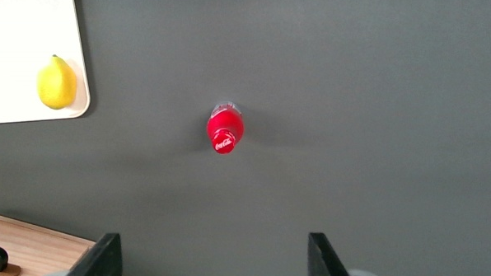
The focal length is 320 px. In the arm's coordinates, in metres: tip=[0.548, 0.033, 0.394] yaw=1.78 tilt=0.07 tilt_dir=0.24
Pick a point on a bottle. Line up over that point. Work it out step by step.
Bottle: pixel (224, 124)
Where the gripper would land: (223, 138)
Gap right in the picture ≈ 0.001 m
Gap up in the picture ≈ 0.010 m
Picture right, in the arm's axes = (cos(yaw), sin(yaw)) = (cos(1.78), sin(1.78)) = (-0.208, 0.978)
Picture up, in the arm's axes = (-sin(yaw), cos(yaw)) = (-0.978, -0.208)
Move = gap right × picture right + gap up × picture up = 0.001 × (-0.208, 0.978) + 0.010 × (-0.978, -0.208) = (-0.010, -0.001) m
New position = tip + move = (0.548, 0.033) + (-0.010, -0.001) = (0.538, 0.032) m
Distance to move = √((-0.010)² + (-0.001)²) = 0.010 m
Lined up already (within 0.02 m)? 0.010 < 0.02, so yes
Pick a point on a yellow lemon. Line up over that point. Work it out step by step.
Yellow lemon: pixel (56, 77)
Where the gripper would land: (223, 138)
Gap right in the picture ≈ -0.262 m
Gap up in the picture ≈ 0.070 m
Picture right, in the arm's axes = (cos(yaw), sin(yaw)) = (cos(1.78), sin(1.78)) = (-0.208, 0.978)
Picture up, in the arm's axes = (-sin(yaw), cos(yaw)) = (-0.978, -0.208)
Move = gap right × picture right + gap up × picture up = -0.262 × (-0.208, 0.978) + 0.070 × (-0.978, -0.208) = (-0.014, -0.271) m
New position = tip + move = (0.548, 0.033) + (-0.014, -0.271) = (0.534, -0.238) m
Distance to move = √((-0.014)² + (-0.271)²) = 0.271 m
Lined up already (within 0.02 m)? 0.271 ≥ 0.02, so no
